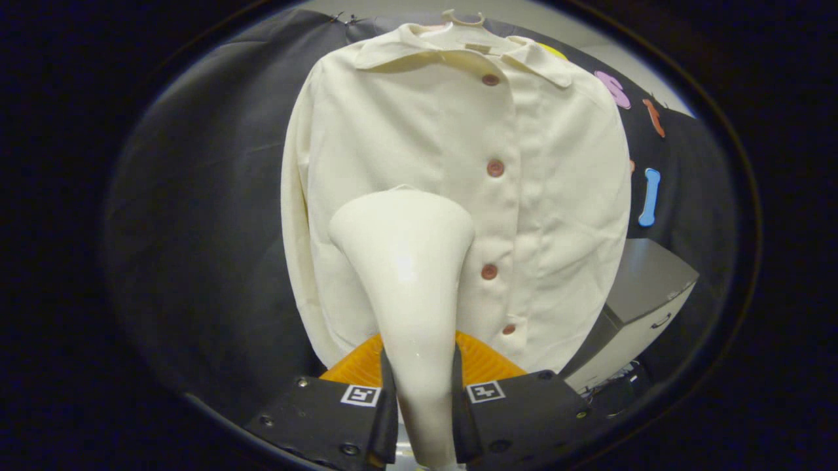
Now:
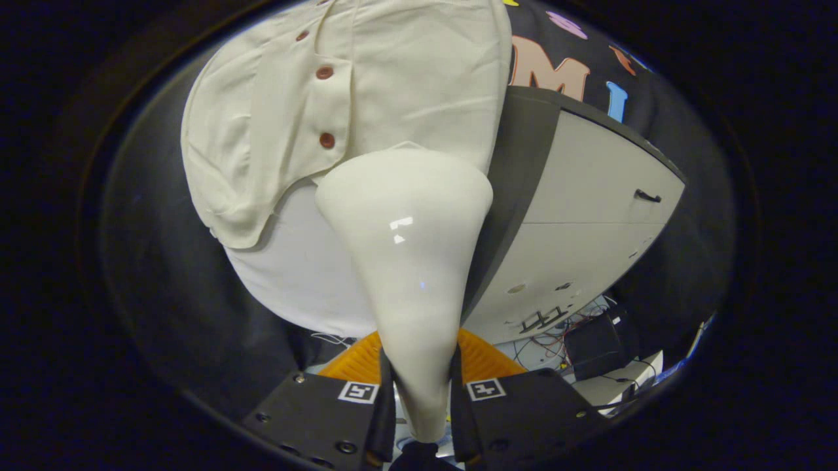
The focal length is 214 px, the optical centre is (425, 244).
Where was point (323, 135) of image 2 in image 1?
hidden
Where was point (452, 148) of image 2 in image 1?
[565, 355]
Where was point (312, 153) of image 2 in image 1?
hidden
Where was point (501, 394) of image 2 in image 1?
on the gripper
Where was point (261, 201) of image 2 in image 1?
hidden
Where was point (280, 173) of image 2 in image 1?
hidden
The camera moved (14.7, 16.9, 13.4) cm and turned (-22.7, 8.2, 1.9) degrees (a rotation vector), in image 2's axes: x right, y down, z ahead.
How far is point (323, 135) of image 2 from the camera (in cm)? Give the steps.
Same point in image 1: hidden, so can't triangulate
Depth by eye ~ 13.7 cm
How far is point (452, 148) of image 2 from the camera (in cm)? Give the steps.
Same point in image 1: (565, 355)
Lens distortion: too large to triangulate
Depth by eye ~ 16.5 cm
